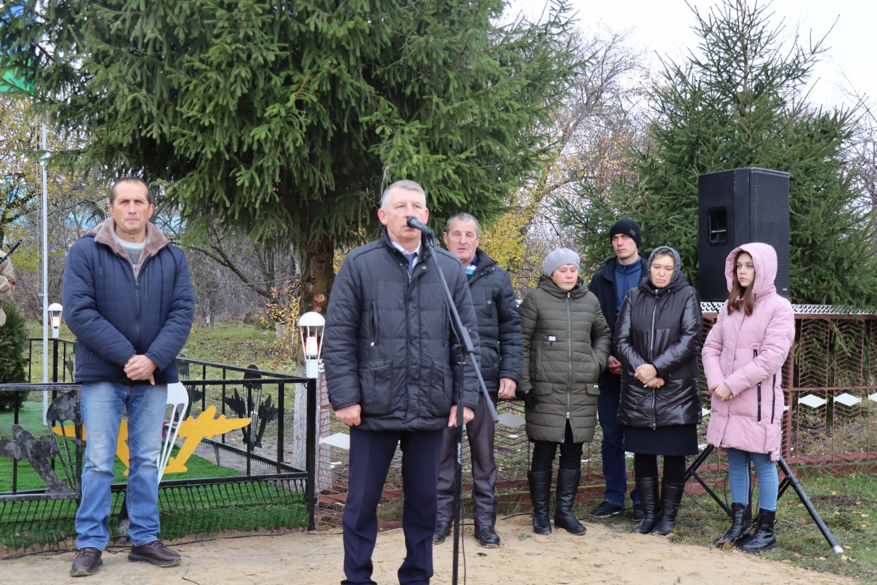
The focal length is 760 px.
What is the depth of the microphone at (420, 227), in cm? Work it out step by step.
Opposite edges: (407, 218), (435, 235)
True span parallel to the image plane ≈ 13.5 cm
Span in pixels = sqrt((435 - 407)^2 + (235 - 218)^2) = 33 px
Depth = focal length * true span / span in pixels = 760 * 13.5 / 33 = 310.9 cm
